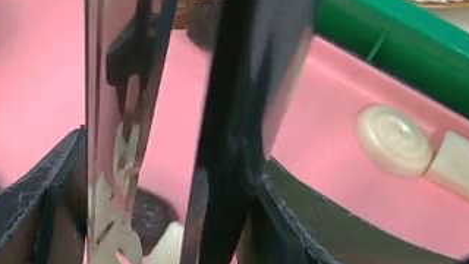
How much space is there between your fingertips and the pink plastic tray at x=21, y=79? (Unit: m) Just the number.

0.163

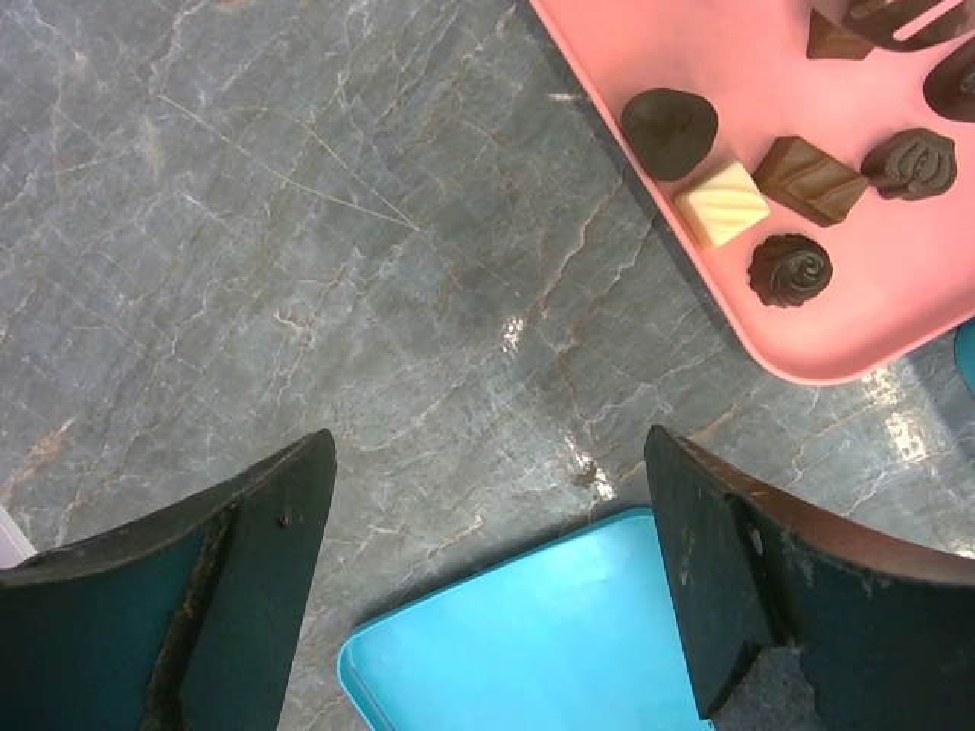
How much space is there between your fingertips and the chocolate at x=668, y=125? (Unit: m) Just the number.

0.136

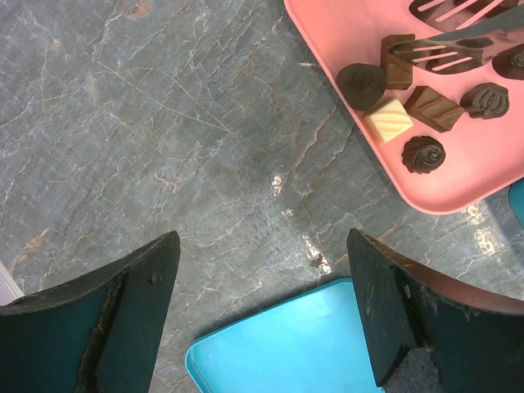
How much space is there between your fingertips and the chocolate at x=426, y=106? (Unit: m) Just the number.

0.158

